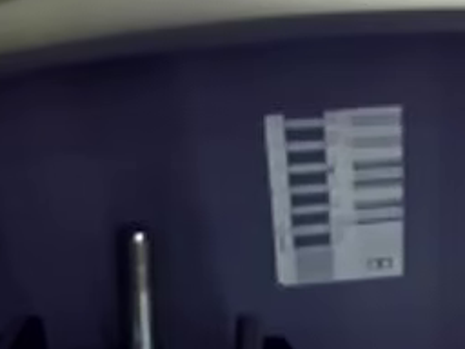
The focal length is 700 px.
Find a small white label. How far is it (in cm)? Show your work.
Pixel: (336, 160)
Edge pixels: (274, 201), (404, 190)
Size in the image = √((404 - 274)² + (201 - 190)²) = 130 px
Actual size ≈ 3.6 cm
Distance from the camera = focal length · actual size / size in the image = 700 · 3.6 / 130 = 19.4 cm
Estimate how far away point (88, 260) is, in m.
0.20
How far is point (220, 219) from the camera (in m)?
0.19
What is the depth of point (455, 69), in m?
0.17
